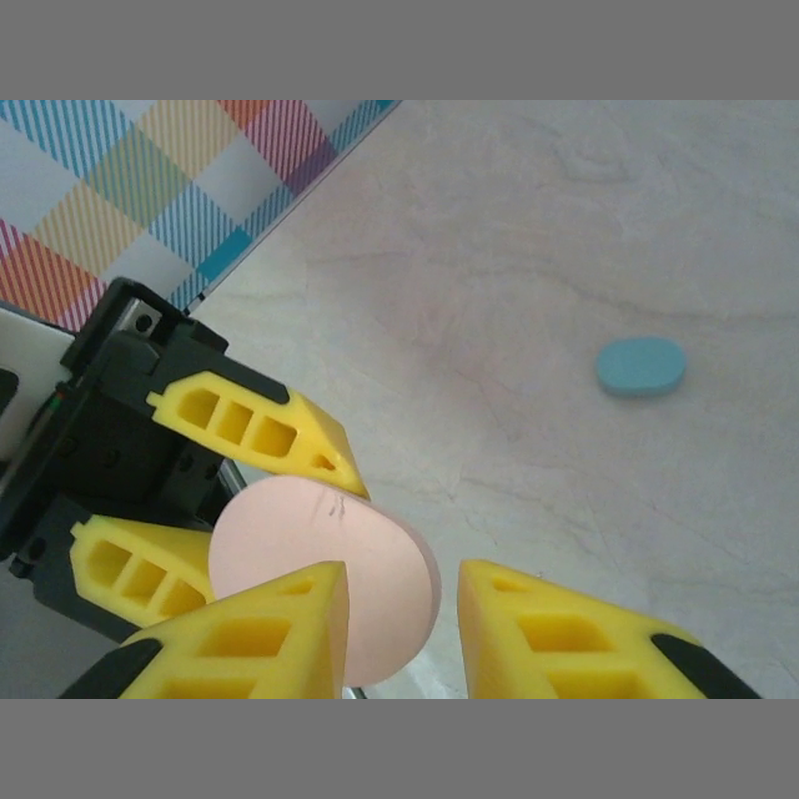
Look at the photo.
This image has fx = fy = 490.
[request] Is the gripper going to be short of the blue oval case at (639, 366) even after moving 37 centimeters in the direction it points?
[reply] No
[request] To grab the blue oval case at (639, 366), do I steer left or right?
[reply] Right
